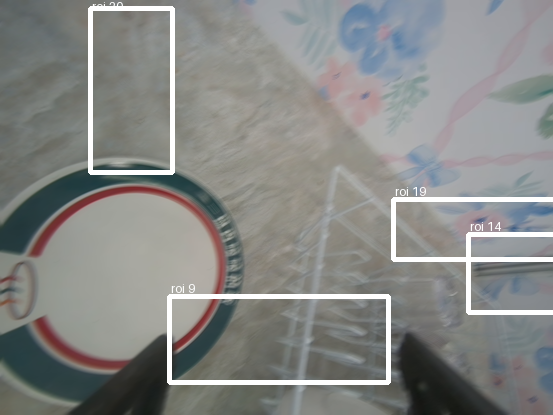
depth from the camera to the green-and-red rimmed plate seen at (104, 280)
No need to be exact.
The camera is 20 centimeters from the green-and-red rimmed plate seen at (104, 280).
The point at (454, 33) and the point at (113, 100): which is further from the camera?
the point at (454, 33)
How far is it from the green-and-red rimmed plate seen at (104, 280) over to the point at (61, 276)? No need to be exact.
3 centimeters or so.
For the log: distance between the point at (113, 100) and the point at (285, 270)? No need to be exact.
Close to 26 centimeters.
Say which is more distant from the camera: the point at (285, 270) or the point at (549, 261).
Probably the point at (549, 261).
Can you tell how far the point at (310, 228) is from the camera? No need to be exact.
Depth: 34 centimeters.
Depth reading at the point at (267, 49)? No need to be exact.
Roughly 41 centimeters.
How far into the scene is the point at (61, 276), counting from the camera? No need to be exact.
Around 18 centimeters.
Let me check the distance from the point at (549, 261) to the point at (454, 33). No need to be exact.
Straight line: 73 centimeters.
